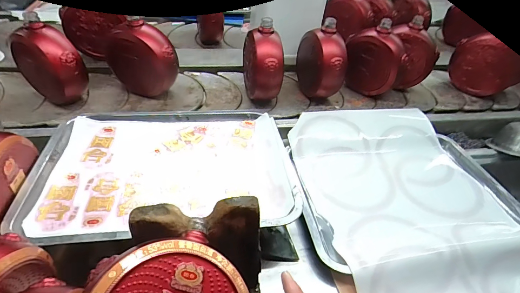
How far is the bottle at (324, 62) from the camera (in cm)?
65.4
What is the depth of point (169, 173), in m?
0.432
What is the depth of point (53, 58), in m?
0.531
